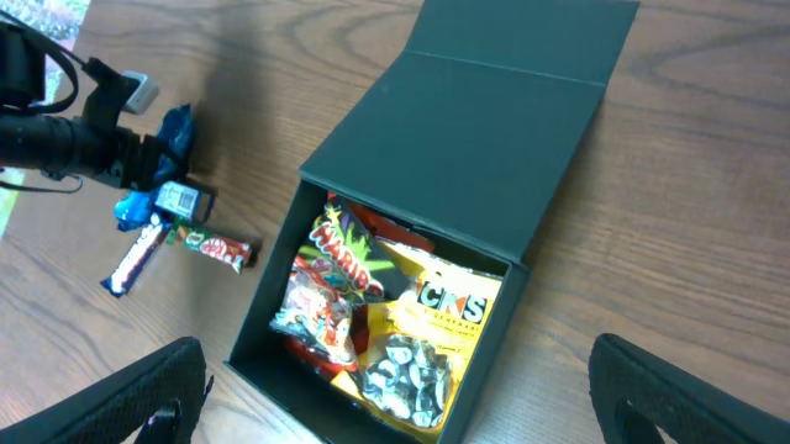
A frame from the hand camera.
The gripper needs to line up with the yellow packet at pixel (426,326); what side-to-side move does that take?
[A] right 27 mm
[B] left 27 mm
[A]
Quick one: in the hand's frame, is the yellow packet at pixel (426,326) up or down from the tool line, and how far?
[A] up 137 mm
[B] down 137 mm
[B]
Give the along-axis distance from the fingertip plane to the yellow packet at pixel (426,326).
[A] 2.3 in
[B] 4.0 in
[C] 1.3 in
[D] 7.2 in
[D]
